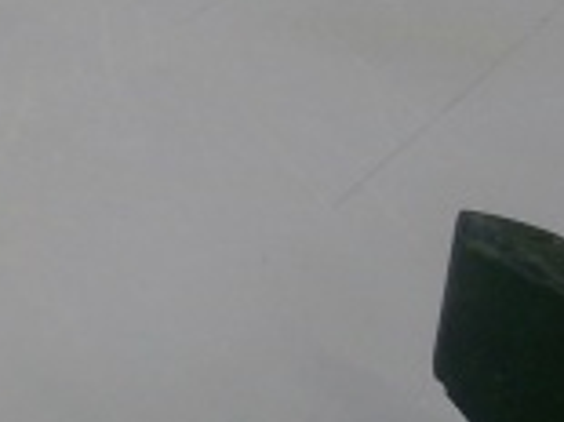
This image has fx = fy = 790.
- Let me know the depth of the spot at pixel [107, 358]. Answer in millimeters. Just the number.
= 190
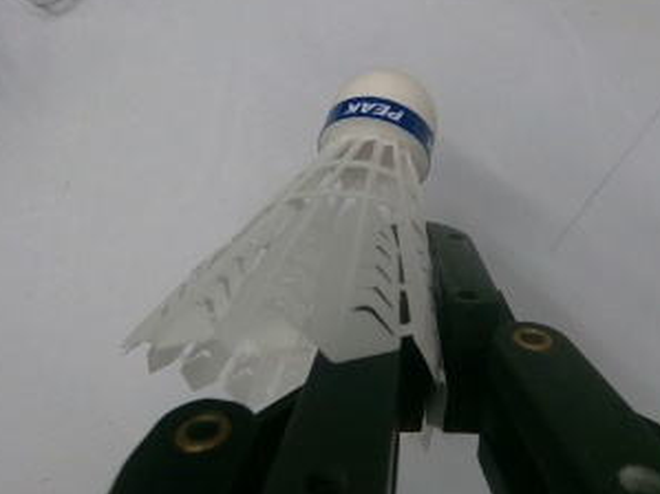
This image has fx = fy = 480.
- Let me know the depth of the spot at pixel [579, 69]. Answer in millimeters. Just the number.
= 161
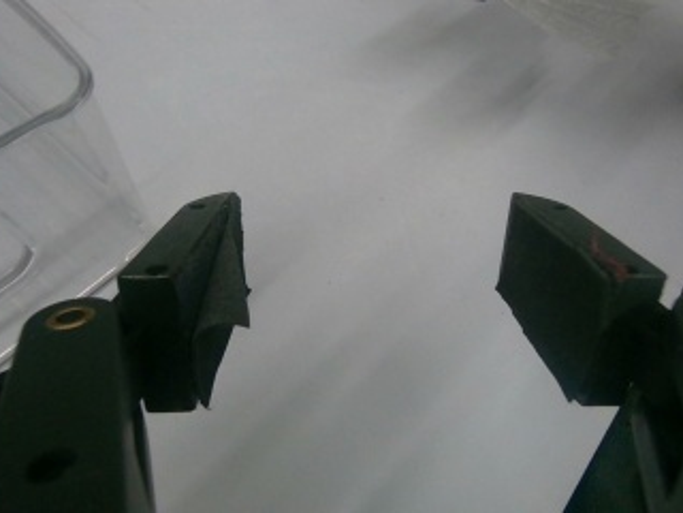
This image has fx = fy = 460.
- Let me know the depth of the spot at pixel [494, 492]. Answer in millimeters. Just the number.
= 156
